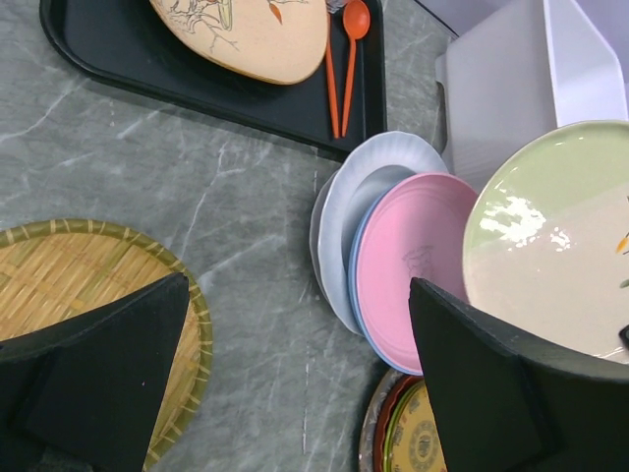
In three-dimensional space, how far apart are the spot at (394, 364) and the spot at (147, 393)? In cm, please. 27.3 cm
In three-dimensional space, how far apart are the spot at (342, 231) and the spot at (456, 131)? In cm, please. 30.1 cm
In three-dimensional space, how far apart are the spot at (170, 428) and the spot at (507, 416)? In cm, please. 26.1 cm
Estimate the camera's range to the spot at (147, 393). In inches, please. 4.5 in
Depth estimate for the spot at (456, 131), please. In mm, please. 544 mm
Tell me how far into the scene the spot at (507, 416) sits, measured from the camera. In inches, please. 2.9 in
